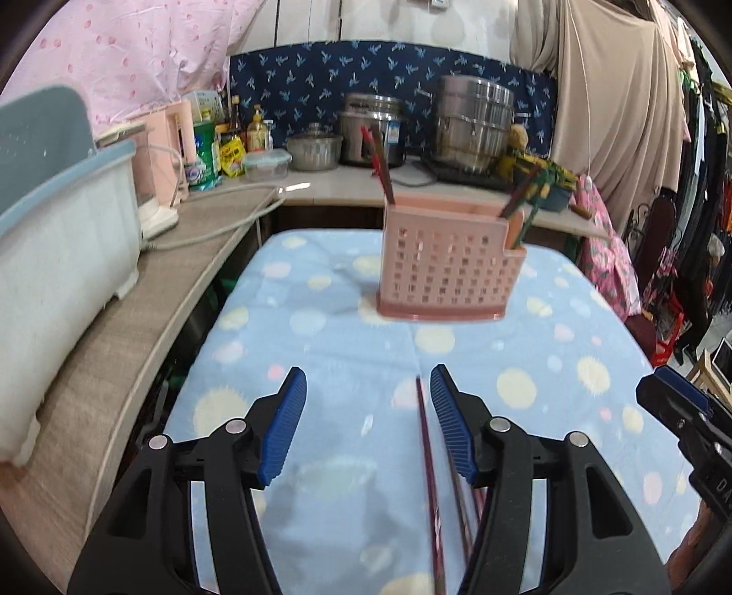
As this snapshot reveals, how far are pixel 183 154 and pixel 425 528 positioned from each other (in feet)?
2.458

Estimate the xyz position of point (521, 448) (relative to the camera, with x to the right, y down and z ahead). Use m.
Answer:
(0.043, 0.042, 0.062)

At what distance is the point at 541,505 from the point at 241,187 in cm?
77.5

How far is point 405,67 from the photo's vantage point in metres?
0.844

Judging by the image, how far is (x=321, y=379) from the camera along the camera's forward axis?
0.927 feet

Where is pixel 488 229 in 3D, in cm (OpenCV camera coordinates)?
(13.3, -7.4, 28.2)

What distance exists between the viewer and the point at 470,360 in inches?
12.14

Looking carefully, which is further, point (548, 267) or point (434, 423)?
point (548, 267)

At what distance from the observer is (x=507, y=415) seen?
0.813 feet

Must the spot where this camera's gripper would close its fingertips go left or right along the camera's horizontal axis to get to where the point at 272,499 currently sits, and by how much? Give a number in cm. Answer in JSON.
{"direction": "left", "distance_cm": 7.8}

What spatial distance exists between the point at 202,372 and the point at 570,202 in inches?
48.55

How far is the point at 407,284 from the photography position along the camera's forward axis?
33.4 centimetres

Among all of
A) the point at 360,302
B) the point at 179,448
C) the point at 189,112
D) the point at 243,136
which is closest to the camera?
the point at 179,448

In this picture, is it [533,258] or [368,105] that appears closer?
[533,258]

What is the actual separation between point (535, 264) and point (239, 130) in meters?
0.991

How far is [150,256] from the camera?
341 millimetres

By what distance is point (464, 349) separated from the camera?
0.321m

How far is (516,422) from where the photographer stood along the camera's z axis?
0.791ft

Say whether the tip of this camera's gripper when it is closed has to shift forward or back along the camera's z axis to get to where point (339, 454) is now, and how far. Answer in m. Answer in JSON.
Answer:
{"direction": "forward", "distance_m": 0.088}

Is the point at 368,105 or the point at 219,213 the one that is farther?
the point at 368,105

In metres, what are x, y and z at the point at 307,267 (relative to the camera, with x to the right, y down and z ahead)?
(-0.097, -0.047, 0.446)

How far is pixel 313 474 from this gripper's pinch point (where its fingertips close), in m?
0.144

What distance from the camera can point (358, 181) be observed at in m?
0.756

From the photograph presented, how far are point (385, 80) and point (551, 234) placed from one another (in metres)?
0.864

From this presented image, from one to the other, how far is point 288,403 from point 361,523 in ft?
0.529

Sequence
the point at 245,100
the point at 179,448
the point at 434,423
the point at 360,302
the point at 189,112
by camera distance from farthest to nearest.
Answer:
the point at 245,100 → the point at 189,112 → the point at 360,302 → the point at 434,423 → the point at 179,448

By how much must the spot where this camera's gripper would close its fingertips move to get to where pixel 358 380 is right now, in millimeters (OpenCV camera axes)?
(-8, 52, 153)
